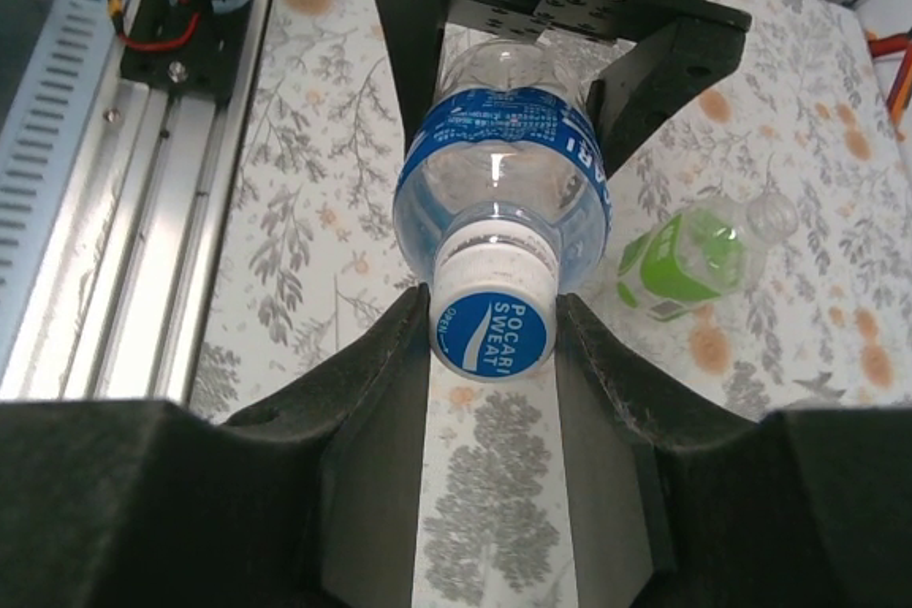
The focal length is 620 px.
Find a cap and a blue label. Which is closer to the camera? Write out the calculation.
Cap: pixel (496, 268), depth ~ 13.5 cm
Blue label: pixel (490, 331), depth ~ 11.5 cm
Comparison: 11.5 < 13.5
Closer to the camera: blue label
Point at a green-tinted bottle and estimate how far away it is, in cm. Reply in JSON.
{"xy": [705, 255], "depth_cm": 40.0}
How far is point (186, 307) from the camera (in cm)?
37.6
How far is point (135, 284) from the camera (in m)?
0.371
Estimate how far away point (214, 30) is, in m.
0.444
